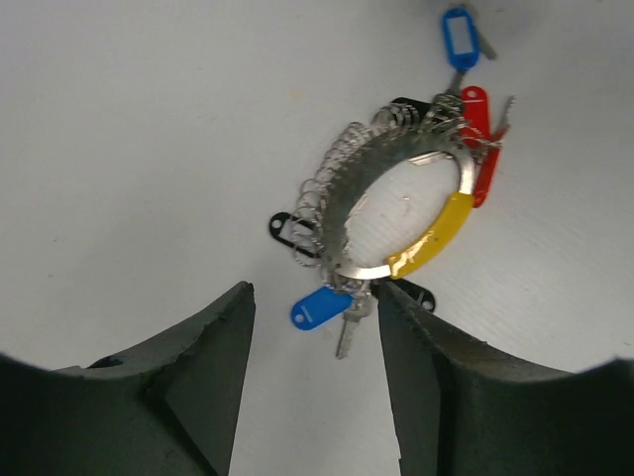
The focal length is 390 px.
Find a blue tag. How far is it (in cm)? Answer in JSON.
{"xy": [320, 306], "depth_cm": 28.0}
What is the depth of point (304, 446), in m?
0.274
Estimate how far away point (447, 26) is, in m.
0.294
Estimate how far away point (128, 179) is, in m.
0.294
